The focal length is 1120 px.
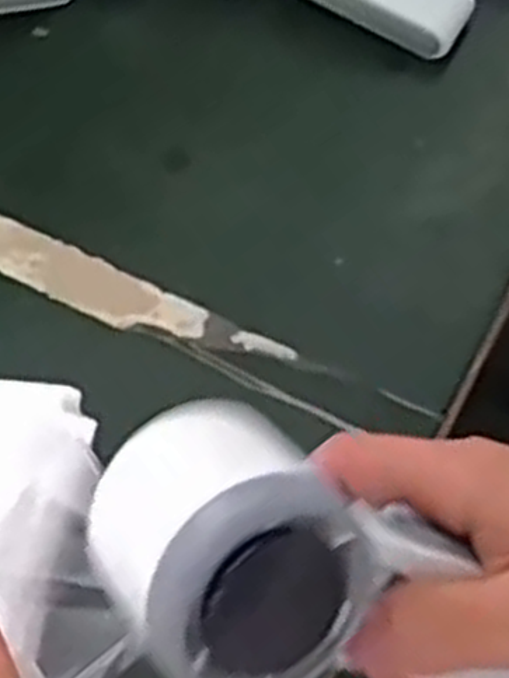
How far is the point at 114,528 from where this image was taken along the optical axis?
0.291 m

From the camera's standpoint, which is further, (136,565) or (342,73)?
(342,73)

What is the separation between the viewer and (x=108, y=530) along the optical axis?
29.2 centimetres

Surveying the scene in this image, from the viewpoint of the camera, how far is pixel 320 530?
0.276 m

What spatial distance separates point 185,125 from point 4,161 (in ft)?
0.315

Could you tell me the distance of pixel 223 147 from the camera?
570mm

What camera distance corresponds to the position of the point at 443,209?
549 millimetres

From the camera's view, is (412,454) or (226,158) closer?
(412,454)

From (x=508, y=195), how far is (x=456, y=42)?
0.099 metres

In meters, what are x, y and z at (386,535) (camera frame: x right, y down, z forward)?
(0.036, 0.053, 0.315)

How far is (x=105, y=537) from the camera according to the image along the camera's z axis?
0.954ft

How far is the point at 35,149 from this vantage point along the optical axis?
57.2cm

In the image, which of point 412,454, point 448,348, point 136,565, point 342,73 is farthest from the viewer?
point 342,73

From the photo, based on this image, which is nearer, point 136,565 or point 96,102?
point 136,565

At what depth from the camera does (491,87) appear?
0.562 m

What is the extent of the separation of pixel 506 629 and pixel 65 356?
0.256 m

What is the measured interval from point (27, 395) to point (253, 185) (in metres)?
0.176

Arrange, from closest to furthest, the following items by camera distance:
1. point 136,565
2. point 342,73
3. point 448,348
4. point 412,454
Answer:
1. point 136,565
2. point 412,454
3. point 448,348
4. point 342,73

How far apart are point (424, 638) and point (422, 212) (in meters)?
0.282

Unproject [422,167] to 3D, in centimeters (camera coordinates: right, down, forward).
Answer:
(8.4, -8.6, 55.5)

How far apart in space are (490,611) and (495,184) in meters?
0.282

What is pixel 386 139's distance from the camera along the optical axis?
0.566 meters

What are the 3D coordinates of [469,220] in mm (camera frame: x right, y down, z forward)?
(104, -58, 546)
